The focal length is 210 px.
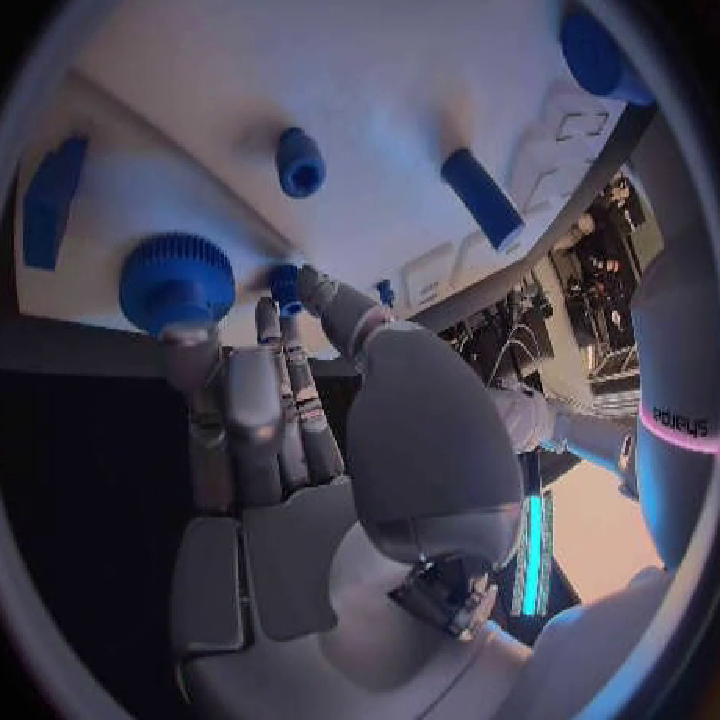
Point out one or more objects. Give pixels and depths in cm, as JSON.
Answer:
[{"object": "small blue peg", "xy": [301, 162], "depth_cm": 4.5}, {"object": "ribbed blue gear", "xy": [176, 280], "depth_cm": 7.0}, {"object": "short blue cylinder", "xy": [482, 199], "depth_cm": 7.1}]

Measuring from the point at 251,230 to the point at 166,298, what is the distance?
1.85 inches

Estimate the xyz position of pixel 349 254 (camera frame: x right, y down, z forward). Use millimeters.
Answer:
(-6, -56, 132)

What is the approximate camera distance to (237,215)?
74 millimetres

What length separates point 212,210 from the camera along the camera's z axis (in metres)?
0.065

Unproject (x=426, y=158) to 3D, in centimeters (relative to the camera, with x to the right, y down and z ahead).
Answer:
(3.0, -7.1, 7.4)

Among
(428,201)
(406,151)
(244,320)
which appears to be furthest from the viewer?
(244,320)

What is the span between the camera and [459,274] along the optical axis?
0.235 metres

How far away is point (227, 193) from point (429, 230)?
0.130m

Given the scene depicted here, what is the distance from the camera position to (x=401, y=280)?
0.666 ft

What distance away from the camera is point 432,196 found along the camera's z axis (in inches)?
3.93

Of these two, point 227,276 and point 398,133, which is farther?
point 227,276

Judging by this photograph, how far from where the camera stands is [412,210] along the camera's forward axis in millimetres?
108

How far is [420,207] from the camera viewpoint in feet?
0.352

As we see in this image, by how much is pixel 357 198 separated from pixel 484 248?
0.168 metres

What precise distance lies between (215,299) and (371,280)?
0.129 m

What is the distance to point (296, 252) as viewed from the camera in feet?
0.368
